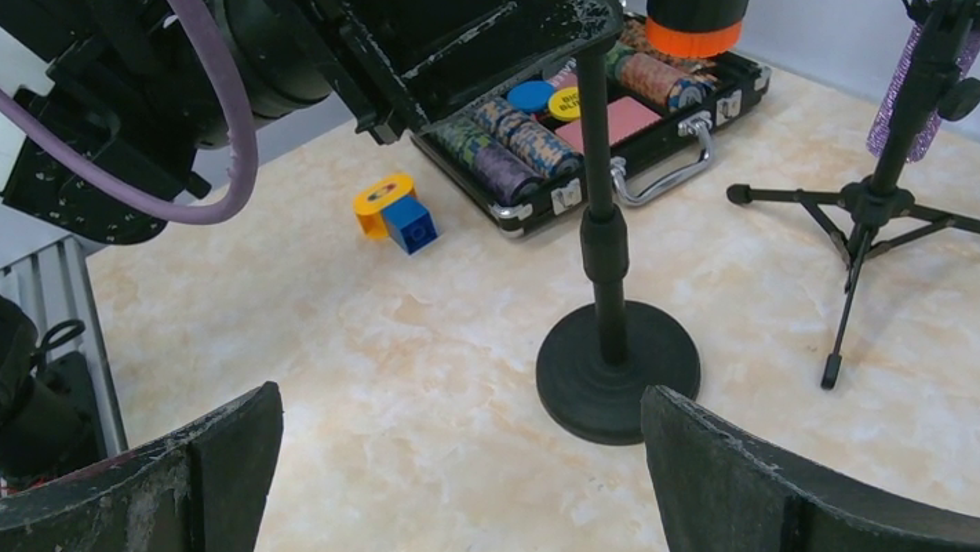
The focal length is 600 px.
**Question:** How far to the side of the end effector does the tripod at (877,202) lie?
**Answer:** 26.0 centimetres to the right

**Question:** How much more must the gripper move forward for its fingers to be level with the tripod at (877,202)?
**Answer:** 21.8 centimetres

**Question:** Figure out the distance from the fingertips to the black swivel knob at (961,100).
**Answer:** 32.6 centimetres

